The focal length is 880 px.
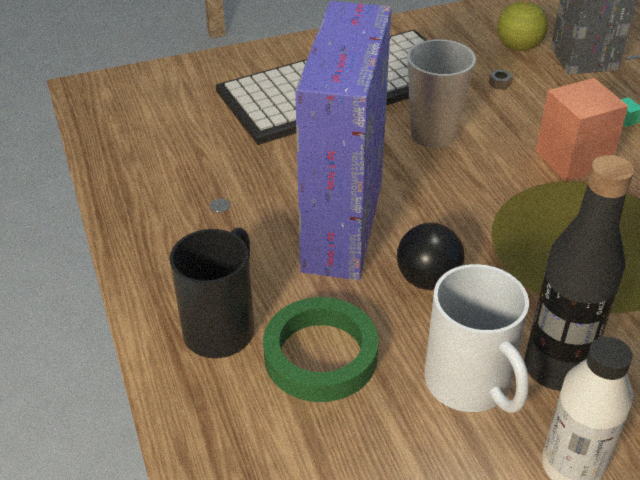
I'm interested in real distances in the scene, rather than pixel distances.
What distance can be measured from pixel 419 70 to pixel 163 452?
0.50 m

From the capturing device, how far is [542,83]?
1.15 m

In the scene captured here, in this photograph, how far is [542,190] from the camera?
3.167 feet

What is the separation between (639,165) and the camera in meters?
1.02

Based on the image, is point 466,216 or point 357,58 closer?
point 357,58

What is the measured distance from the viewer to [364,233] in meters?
0.87

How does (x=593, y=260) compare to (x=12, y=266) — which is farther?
(x=12, y=266)

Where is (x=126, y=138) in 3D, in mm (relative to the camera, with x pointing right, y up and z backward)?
(-235, 123, -1068)

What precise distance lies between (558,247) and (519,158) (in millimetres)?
346

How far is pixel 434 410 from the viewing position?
2.535 feet

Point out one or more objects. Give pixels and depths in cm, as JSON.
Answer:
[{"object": "mug", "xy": [475, 355], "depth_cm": 71.9}, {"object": "bottle", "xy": [590, 413], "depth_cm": 64.7}]

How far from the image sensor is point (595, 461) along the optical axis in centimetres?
68.5

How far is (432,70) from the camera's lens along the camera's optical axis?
104.5cm

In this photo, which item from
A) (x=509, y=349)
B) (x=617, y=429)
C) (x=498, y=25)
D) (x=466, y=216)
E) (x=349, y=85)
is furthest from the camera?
(x=498, y=25)

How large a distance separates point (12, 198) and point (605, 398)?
5.871 ft

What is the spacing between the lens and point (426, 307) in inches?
33.96

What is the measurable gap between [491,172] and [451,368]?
344 mm

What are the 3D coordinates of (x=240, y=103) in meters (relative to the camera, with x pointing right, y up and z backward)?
(-0.099, 0.170, -1.093)
